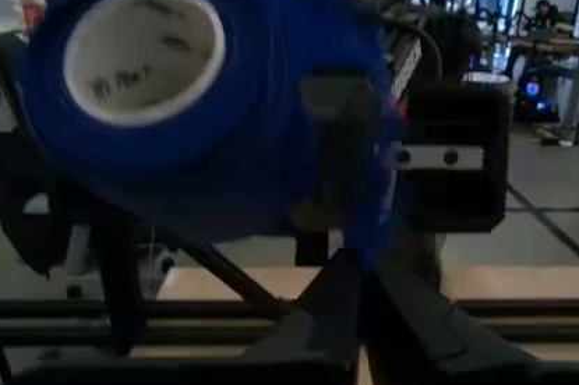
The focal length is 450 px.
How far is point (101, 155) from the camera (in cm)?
7.9
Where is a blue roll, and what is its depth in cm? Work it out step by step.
Location: (180, 42)
Endpoints: (49, 4), (316, 141)
Apparent span = sqrt((316 - 49)**2 + (141 - 4)**2) = 300 px
Actual span ~ 5.8 cm
Distance = focal length * actual span / apparent span = 450 * 5.8 / 300 = 8.7 cm
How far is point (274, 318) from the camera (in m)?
0.600
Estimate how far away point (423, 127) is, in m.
0.193
